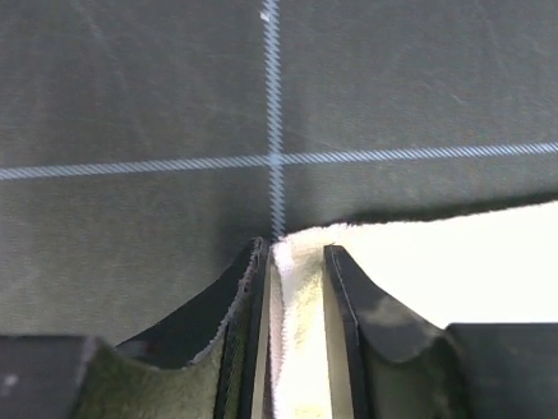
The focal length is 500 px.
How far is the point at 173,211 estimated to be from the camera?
0.15 metres

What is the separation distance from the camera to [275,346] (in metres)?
0.16

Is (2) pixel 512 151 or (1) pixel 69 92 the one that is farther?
(2) pixel 512 151

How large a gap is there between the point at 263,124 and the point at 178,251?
4.5 cm

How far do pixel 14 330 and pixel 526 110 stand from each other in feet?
0.56

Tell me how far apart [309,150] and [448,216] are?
5.2 cm

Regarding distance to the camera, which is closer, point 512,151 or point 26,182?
point 26,182

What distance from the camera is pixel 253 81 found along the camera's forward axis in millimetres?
146

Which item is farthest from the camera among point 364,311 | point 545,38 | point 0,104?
point 545,38

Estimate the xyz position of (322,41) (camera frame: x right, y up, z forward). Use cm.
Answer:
(1.3, 5.0, 14.7)

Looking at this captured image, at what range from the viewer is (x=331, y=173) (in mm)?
154

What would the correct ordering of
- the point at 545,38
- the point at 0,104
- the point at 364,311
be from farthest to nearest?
the point at 545,38 → the point at 0,104 → the point at 364,311

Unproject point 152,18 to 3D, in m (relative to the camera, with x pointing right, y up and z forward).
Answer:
(-0.035, 0.053, 0.139)

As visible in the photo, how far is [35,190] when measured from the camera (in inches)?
5.57

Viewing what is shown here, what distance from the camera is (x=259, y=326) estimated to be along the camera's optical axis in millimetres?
117

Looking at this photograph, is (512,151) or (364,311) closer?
(364,311)

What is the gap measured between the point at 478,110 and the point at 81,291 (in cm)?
13.4

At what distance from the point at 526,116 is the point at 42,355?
165mm

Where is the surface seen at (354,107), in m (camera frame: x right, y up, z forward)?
(0.023, 0.031, 0.152)

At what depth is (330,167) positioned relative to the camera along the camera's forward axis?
153mm

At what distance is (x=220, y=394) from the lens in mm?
63

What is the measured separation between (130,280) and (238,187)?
41 mm

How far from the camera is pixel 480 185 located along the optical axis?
6.38 inches
